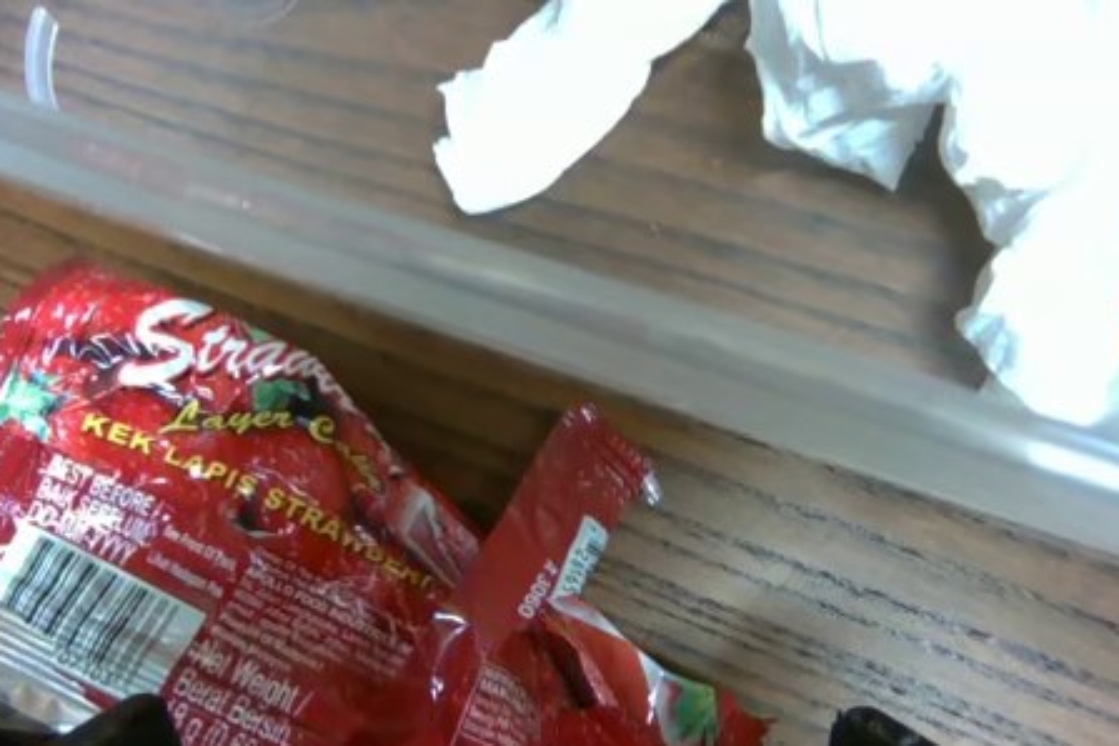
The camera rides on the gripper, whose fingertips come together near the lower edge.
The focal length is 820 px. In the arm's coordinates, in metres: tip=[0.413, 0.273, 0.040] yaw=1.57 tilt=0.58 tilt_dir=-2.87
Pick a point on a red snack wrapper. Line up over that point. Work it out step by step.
Red snack wrapper: at (281, 602)
Going straight down, the gripper lands at: (523, 703)
Gap right in the picture ≈ -0.040 m
Gap up in the picture ≈ 0.013 m
Picture right, in the arm's axes = (cos(yaw), sin(yaw)) = (cos(1.57), sin(1.57)) = (0.001, 1.000)
Picture up, in the arm's axes = (-sin(yaw), cos(yaw)) = (-1.000, 0.001)
Move = gap right × picture right + gap up × picture up = -0.040 × (0.001, 1.000) + 0.013 × (-1.000, 0.001) = (-0.013, -0.040) m
New position = tip + move = (0.413, 0.273) + (-0.013, -0.040) = (0.400, 0.233) m
Length of the move = √((-0.013)² + (-0.040)²) = 0.042 m
Already lined up (within 0.02 m)? 0.042 ≥ 0.02, so no
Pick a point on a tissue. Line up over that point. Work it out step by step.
Tissue: at (1105, 176)
Going straight down, the gripper lands at: (523, 703)
Gap right in the picture ≈ 0.079 m
Gap up in the picture ≈ 0.074 m
Picture right, in the arm's axes = (cos(yaw), sin(yaw)) = (cos(1.57), sin(1.57)) = (0.001, 1.000)
Picture up, in the arm's axes = (-sin(yaw), cos(yaw)) = (-1.000, 0.001)
Move = gap right × picture right + gap up × picture up = 0.079 × (0.001, 1.000) + 0.074 × (-1.000, 0.001) = (-0.074, 0.079) m
New position = tip + move = (0.413, 0.273) + (-0.074, 0.079) = (0.339, 0.352) m
Length of the move = √((-0.074)² + 0.079²) = 0.108 m
Already lined up (within 0.02 m)? 0.108 ≥ 0.02, so no
